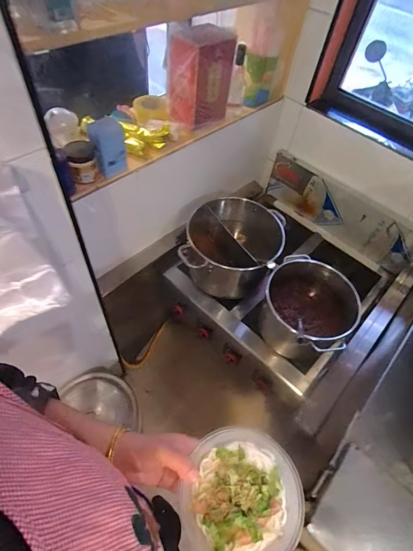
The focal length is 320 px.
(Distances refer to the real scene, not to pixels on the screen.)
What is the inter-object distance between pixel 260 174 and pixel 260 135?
0.182 meters

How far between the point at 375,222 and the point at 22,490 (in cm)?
139.2

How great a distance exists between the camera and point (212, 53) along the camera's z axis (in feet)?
2.907

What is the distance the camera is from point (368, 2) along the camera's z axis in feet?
3.265

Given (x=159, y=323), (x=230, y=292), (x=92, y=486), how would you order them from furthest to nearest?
(x=159, y=323) → (x=230, y=292) → (x=92, y=486)

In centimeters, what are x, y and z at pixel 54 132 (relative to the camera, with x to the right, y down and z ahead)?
(-39.5, -37.1, 82.8)

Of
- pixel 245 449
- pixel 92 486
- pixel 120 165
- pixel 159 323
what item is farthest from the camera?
pixel 159 323

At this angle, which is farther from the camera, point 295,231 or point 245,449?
point 295,231

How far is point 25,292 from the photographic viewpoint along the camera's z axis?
51.0 cm

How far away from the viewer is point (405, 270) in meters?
1.244

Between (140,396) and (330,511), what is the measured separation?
0.953 m

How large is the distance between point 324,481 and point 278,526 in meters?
0.265

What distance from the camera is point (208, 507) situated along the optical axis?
386 mm

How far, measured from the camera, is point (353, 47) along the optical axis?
43.89 inches

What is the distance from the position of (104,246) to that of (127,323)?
39.6 cm

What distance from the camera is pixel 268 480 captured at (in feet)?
1.317

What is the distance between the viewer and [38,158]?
52.7 centimetres

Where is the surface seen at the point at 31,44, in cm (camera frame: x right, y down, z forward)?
(-31.9, -42.0, 57.9)

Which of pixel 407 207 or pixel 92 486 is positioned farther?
pixel 407 207

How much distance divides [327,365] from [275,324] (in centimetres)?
21.9

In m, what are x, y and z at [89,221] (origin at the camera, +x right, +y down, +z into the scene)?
(-0.525, -0.240, 1.422)

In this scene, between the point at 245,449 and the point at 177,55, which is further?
the point at 177,55

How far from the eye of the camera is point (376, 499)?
569mm
